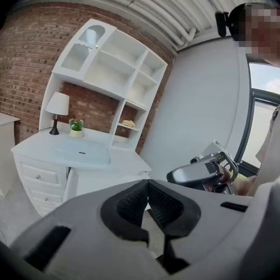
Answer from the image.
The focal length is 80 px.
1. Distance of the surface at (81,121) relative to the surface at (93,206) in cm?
about 93.5 cm
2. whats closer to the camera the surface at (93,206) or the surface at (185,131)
the surface at (93,206)
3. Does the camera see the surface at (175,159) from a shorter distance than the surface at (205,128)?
no
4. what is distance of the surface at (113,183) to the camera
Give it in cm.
about 50.5 cm
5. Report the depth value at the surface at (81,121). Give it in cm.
about 75.5 cm
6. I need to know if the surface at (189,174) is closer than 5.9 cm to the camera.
no
